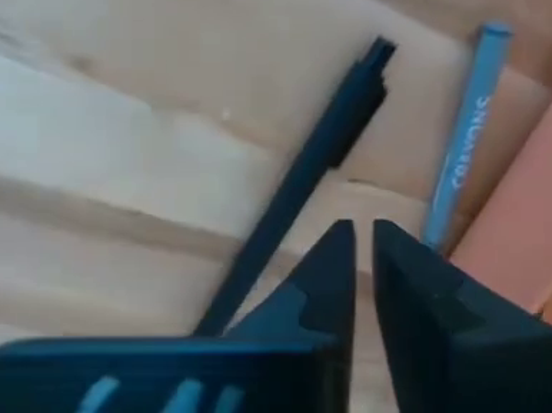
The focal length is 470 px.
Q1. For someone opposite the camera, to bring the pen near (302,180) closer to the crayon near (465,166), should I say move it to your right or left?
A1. left

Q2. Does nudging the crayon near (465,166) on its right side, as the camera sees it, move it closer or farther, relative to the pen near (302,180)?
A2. closer

